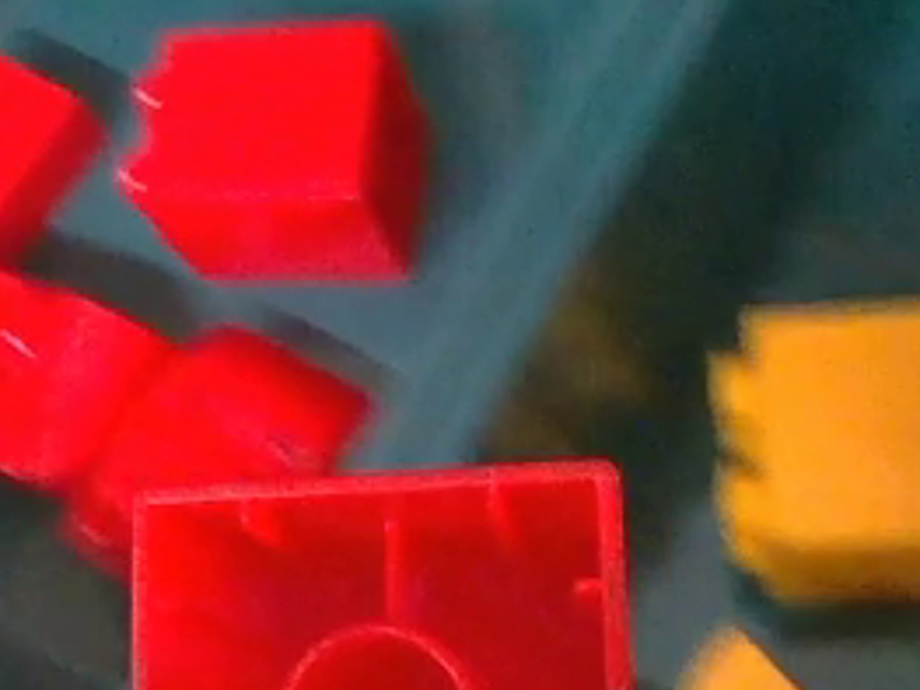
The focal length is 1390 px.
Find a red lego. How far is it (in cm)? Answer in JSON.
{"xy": [274, 162], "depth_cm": 21.7}
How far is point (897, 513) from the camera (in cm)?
17.1
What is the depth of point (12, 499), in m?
0.241
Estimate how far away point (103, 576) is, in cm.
23.1
